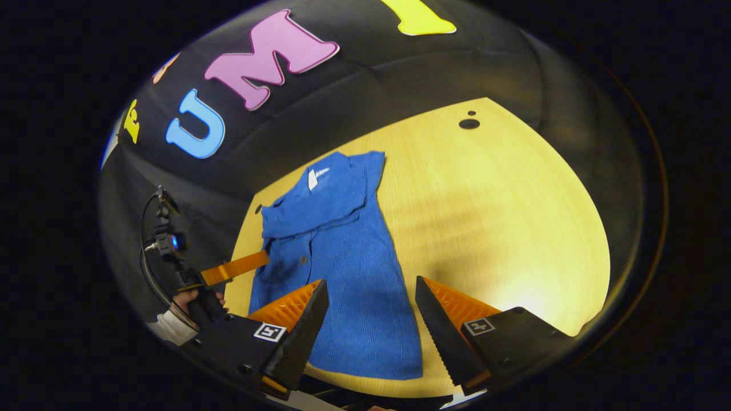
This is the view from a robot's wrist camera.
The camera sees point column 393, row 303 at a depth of 22.9 centimetres.
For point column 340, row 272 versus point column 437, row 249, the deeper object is point column 340, row 272.
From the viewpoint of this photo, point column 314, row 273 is 33.1 centimetres away.
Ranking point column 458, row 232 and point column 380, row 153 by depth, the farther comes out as point column 380, row 153.
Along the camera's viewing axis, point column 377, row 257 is 28.8 centimetres out.
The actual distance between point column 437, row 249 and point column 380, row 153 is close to 29.5 centimetres.
